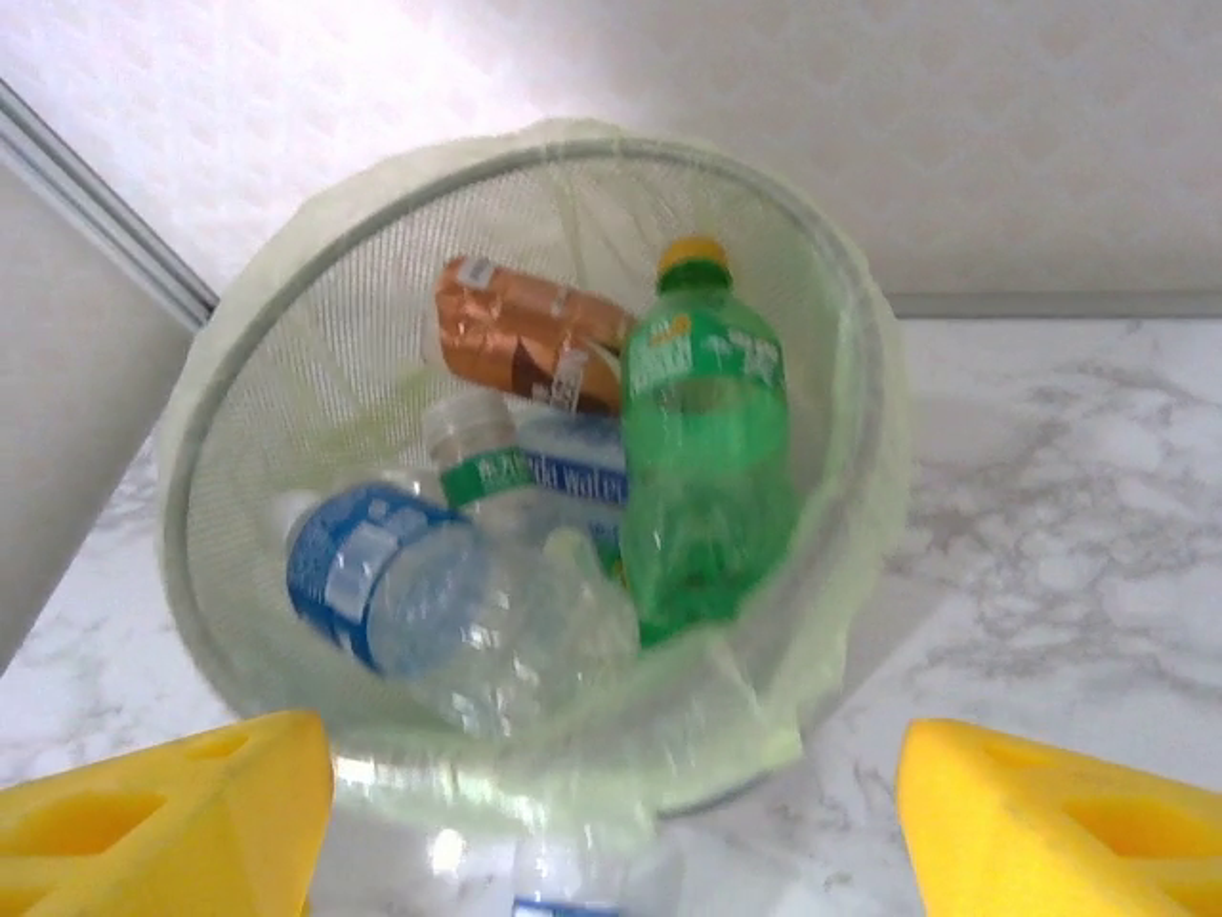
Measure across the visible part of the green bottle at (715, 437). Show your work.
Real size ≈ 5.7 cm
Edge pixels: (623, 446), (789, 430)
Size in the image = √((789 − 623)² + (446 − 430)²) = 167 px
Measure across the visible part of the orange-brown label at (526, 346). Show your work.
Real size ≈ 5.3 cm
Edge pixels: (513, 395), (546, 279)
Size in the image = √((546 − 513)² + (395 − 279)²) = 121 px
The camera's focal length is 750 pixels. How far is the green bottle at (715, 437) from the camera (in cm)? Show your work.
Distance from the camera = focal length × real size ÷ size in the image = 750 × 5.7 ÷ 167 = 25.6 cm
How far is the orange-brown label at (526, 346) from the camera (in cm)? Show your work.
Distance from the camera = focal length × real size ÷ size in the image = 750 × 5.3 ÷ 121 = 32.9 cm
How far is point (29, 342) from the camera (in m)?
0.70
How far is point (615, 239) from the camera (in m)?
0.35
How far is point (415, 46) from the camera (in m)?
0.51
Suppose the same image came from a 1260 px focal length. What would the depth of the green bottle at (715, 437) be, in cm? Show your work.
Distance from the camera = focal length × real size ÷ size in the image = 1260 × 5.7 ÷ 167 = 43.0 cm
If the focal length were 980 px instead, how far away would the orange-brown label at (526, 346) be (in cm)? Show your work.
Distance from the camera = focal length × real size ÷ size in the image = 980 × 5.3 ÷ 121 = 42.9 cm
